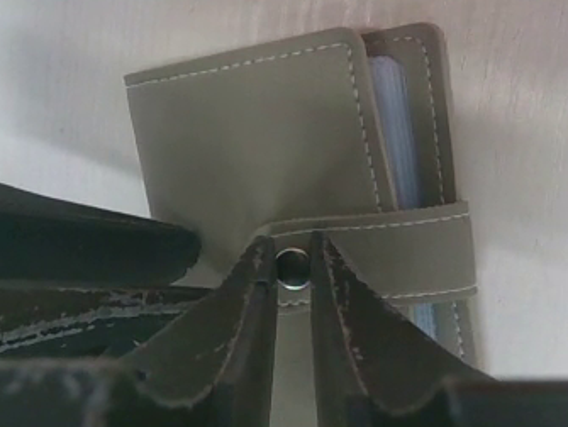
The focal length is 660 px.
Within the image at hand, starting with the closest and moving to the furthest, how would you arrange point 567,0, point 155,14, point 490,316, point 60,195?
point 567,0 → point 490,316 → point 155,14 → point 60,195

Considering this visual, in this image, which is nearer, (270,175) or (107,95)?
(270,175)

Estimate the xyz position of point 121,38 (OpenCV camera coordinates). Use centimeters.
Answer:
(-4.5, -5.0, 18.7)

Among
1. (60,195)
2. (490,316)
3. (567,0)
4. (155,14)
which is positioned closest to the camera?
(567,0)

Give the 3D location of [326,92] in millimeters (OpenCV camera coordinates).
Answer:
(10, -28, 150)

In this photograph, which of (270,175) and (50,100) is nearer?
(270,175)

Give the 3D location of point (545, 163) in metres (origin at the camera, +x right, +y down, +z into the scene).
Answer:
(0.059, -0.011, 0.148)

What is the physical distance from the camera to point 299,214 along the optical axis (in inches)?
6.32

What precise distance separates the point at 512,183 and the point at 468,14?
0.131 feet

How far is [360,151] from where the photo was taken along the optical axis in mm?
150

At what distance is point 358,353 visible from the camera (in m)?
0.086

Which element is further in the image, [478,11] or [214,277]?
[214,277]

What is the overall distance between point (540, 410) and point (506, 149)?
125mm

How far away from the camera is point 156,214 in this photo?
181 mm

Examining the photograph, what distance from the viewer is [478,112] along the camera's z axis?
0.498 ft

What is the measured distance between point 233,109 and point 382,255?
0.163ft

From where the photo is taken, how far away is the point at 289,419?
0.175 m

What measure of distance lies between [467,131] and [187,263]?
7.6 centimetres

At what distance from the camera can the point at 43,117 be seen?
0.668 feet

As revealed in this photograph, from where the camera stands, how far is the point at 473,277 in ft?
0.504

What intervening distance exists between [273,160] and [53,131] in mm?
81

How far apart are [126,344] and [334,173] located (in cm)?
5.8

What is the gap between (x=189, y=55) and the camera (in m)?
0.180
